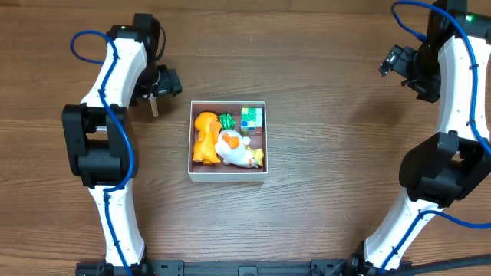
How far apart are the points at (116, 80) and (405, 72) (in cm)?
57.8
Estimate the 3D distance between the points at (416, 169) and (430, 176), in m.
0.023
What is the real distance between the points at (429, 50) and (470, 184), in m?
0.267
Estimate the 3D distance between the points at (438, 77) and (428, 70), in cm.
6.4
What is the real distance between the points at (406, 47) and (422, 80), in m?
0.080
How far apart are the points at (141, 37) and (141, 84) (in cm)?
16.7
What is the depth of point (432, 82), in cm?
73.8
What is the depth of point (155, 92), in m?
0.830
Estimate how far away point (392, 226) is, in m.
0.625
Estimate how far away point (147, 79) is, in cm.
78.4
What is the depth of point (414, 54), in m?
0.727
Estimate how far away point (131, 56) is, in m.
0.616
